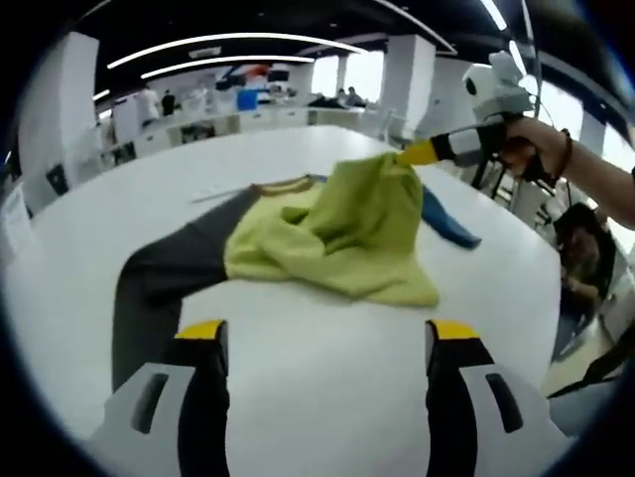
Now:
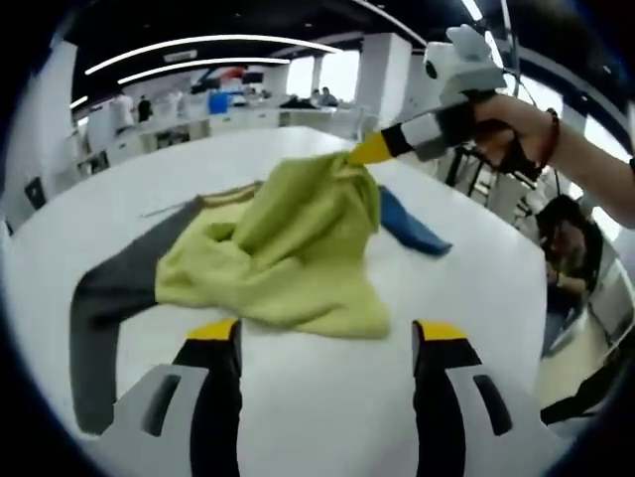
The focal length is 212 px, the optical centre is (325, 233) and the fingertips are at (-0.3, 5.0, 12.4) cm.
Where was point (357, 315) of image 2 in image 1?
[411, 290]
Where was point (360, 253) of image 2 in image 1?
[411, 240]
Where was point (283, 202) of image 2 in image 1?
[345, 193]
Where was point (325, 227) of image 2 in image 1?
[381, 216]
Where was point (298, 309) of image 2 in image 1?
[366, 282]
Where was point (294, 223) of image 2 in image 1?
[355, 212]
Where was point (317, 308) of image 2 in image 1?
[380, 283]
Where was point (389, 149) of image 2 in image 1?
[436, 154]
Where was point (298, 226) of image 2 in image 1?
[358, 214]
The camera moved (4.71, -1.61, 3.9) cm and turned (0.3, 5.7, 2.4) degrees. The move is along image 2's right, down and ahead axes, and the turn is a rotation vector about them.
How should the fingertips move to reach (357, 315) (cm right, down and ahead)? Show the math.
Match in image 1: (411, 290)
Lens distortion: too large to triangulate
Depth by eye ≈ 18.6 cm
Right of the camera ≈ 3.0 cm
Down from the camera ≈ 7.6 cm
Offset = (right, down, depth) - fingertips = (3.0, 7.6, 18.6) - (-0.3, 5.0, 12.4) = (3.3, 2.6, 6.2) cm
Between the fingers? no
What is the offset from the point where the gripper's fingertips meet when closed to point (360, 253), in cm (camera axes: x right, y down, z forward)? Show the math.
Match in image 1: (411, 240)
Lens distortion: too large to triangulate
Depth by eye ≈ 23.0 cm
Right of the camera = (x - centre x) * depth / focal length = (360 - 325) * 23.0 / 212 = 3.8 cm
Down from the camera = (y - centre y) * depth / focal length = (253 - 233) * 23.0 / 212 = 2.2 cm
Offset = (right, down, depth) - fingertips = (3.8, 2.2, 23.0) - (-0.3, 5.0, 12.4) = (4.1, -2.8, 10.6) cm
Between the fingers? no
